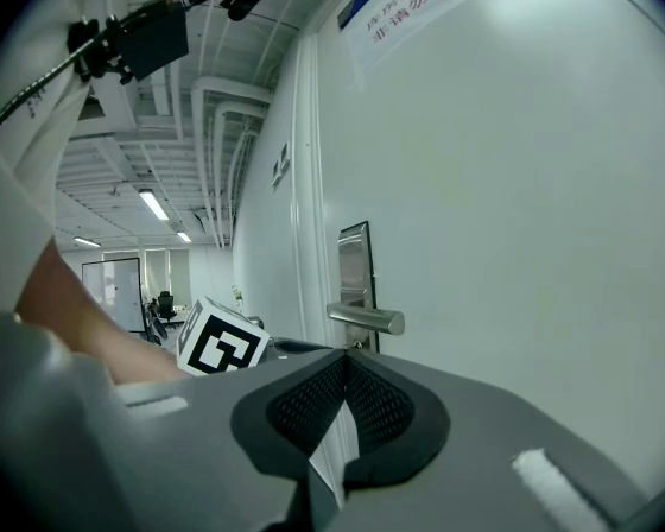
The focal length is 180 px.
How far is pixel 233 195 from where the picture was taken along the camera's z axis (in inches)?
91.48

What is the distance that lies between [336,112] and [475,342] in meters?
0.457

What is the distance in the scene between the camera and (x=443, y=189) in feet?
0.516

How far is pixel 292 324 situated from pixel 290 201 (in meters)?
0.403

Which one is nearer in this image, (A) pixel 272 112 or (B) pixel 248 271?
(A) pixel 272 112

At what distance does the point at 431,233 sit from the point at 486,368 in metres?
0.150

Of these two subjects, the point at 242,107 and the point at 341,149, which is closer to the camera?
the point at 341,149

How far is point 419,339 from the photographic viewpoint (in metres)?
0.191

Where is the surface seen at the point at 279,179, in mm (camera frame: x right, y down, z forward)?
(-209, -333, 647)

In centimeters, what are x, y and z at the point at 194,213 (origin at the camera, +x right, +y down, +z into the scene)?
(-276.0, -102.5, 303.5)

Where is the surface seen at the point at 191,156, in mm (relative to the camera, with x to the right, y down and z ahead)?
(-1665, -1259, 1611)

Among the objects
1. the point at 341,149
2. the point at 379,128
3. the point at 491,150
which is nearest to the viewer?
the point at 491,150

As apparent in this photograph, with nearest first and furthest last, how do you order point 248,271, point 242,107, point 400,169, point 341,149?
point 400,169, point 341,149, point 242,107, point 248,271

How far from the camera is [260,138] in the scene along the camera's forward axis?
112.7cm

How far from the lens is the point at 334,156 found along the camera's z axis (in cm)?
32.5

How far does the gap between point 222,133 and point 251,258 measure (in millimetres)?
1070

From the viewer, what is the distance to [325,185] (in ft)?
1.170

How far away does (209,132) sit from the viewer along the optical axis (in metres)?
1.145

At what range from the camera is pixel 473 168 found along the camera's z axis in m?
0.127

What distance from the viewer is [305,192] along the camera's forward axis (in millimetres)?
406

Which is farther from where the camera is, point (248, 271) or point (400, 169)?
point (248, 271)

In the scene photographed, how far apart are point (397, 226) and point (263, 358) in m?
0.216

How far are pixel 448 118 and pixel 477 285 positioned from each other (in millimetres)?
179
